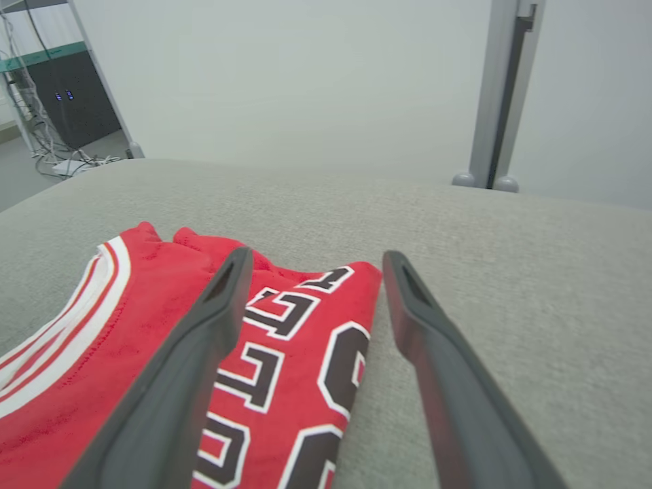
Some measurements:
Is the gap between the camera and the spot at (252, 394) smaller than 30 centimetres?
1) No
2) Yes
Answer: 2) Yes
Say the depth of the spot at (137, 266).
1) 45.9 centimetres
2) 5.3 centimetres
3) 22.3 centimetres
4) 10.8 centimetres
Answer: 3) 22.3 centimetres
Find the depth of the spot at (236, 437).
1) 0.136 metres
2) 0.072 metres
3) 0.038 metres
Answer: 1) 0.136 metres
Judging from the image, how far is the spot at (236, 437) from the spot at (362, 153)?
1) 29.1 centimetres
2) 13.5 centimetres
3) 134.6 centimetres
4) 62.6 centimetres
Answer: 4) 62.6 centimetres
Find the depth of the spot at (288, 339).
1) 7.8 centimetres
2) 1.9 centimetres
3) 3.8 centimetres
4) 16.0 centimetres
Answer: 4) 16.0 centimetres
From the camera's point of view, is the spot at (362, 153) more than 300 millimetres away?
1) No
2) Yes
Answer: 2) Yes
